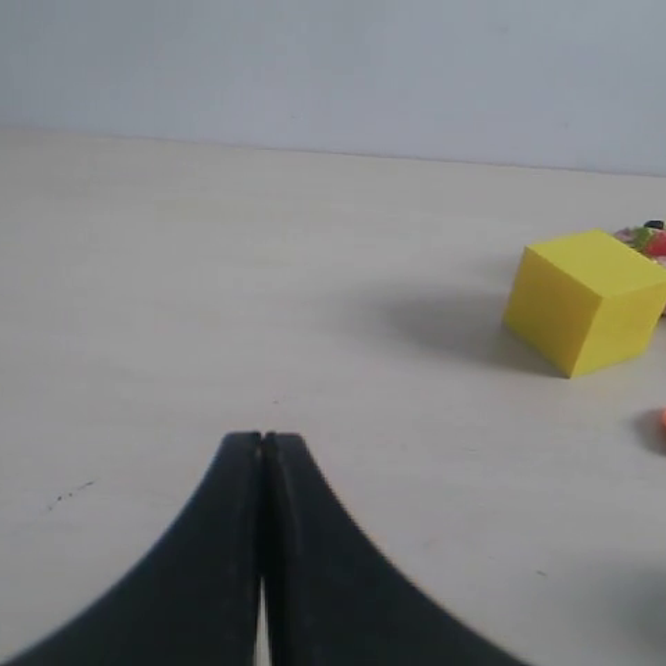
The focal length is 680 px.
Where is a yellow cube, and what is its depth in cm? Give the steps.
Pixel: (587, 300)
Opposite edges: (517, 270), (650, 336)
Size in pixels = √((650 − 517)² + (336 − 270)²) = 148 px
True size ≈ 8.7 cm
Depth = focal length × true size / size in pixels = 680 × 8.7 / 148 = 40.0 cm
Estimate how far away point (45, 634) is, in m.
0.27
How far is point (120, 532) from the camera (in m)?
0.30
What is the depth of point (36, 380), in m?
0.38
